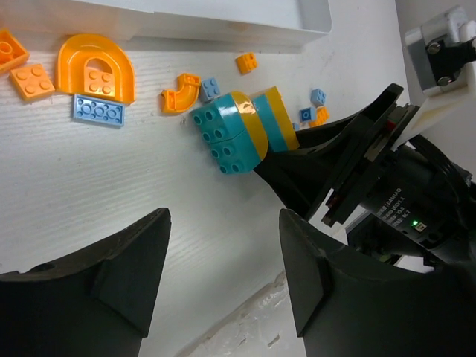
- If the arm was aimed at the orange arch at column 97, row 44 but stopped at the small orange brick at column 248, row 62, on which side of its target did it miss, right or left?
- right
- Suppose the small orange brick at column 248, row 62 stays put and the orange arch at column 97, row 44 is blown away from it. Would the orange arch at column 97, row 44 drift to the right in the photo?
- no
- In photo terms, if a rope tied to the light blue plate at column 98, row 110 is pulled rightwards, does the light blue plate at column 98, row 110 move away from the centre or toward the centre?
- toward the centre
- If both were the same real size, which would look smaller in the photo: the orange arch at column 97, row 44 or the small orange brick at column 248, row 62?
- the small orange brick
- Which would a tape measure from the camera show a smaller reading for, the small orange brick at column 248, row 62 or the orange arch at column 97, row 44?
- the orange arch
